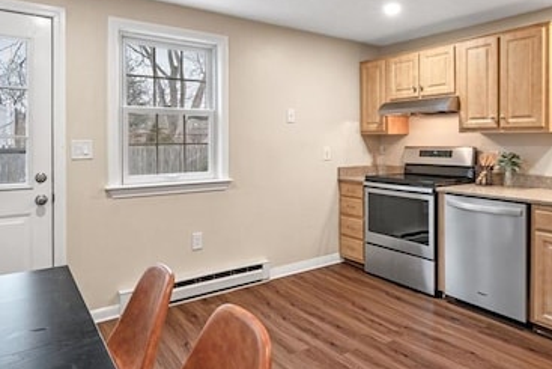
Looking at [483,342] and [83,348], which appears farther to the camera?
[483,342]

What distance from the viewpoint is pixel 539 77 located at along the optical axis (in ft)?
9.66

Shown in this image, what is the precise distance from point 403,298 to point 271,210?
1328 millimetres

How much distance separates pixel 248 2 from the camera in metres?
3.17

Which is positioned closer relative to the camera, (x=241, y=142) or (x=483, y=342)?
(x=483, y=342)

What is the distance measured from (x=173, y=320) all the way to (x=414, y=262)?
1907 mm

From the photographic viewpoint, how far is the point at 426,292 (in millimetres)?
3489

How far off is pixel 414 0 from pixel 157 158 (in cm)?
232

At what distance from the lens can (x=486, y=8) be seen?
3215 mm

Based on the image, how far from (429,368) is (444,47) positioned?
2.49m

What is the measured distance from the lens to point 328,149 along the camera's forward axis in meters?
4.27

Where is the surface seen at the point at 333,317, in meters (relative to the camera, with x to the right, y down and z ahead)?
(0.41, 0.92, 3.15)

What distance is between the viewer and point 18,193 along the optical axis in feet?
9.20

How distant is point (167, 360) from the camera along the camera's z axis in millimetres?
2617

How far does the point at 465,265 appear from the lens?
3.18m

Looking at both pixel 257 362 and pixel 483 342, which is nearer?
pixel 257 362

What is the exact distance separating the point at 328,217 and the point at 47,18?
9.46 ft

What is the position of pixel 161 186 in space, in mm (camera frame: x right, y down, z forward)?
(-850, -3, 3325)

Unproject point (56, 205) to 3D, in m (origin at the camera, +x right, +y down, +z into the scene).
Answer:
(-1.42, 0.12, 2.92)

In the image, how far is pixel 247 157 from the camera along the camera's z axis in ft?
12.3

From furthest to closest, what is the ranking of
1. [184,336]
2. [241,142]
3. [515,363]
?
[241,142]
[184,336]
[515,363]

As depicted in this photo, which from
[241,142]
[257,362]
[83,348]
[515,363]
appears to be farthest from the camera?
[241,142]

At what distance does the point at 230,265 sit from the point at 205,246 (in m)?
0.30
